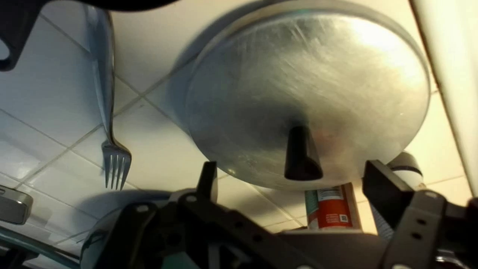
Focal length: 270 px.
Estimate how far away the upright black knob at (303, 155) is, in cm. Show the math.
True size ~ 3.4 cm
Edge pixels: (303, 126), (303, 181)
Apparent size = 181 - 126 = 55 px
Depth = focal length * true size / apparent size = 270 * 3.4 / 55 = 16.7 cm
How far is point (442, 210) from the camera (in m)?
0.103
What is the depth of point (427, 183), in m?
0.260
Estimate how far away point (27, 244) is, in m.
0.314
